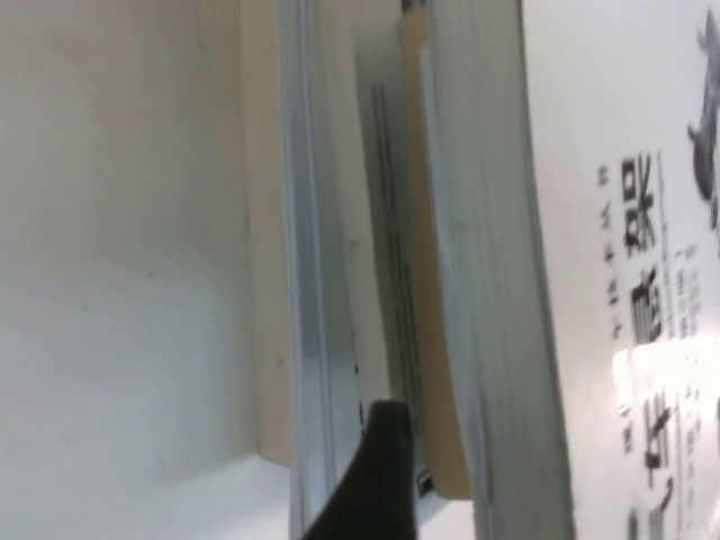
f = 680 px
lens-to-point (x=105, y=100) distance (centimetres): 22.7
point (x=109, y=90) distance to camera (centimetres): 22.9
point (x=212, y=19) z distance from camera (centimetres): 26.5
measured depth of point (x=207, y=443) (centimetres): 24.7
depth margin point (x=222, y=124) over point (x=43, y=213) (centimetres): 5.7
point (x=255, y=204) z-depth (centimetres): 26.5
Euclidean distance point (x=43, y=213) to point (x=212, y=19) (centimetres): 10.7
